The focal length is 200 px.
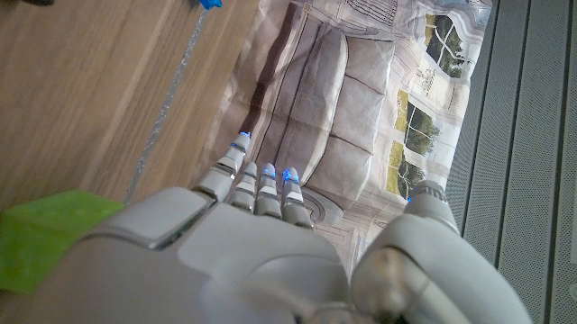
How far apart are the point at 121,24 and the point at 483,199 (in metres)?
1.702

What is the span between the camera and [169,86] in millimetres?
283

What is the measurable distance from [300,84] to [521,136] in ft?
4.691

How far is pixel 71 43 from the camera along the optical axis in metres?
0.141

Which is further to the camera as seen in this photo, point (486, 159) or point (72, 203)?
point (486, 159)

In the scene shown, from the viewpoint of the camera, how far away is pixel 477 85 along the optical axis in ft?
4.917

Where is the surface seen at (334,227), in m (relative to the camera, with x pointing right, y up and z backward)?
(0.132, -0.166, -0.616)

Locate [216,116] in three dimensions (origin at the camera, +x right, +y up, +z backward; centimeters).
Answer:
(-20.9, 13.5, -55.4)

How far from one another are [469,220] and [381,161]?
1117 millimetres

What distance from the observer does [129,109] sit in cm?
21.9

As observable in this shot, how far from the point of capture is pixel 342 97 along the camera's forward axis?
583 millimetres

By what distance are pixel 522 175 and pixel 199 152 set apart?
160.9 centimetres

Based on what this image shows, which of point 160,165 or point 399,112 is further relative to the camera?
point 399,112

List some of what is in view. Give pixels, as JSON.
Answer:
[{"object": "green cube", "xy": [50, 243]}]

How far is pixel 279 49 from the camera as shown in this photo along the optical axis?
1.945 feet

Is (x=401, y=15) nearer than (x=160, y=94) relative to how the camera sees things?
No

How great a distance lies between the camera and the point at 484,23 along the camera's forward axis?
2.755 feet

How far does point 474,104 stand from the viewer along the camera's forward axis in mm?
1465
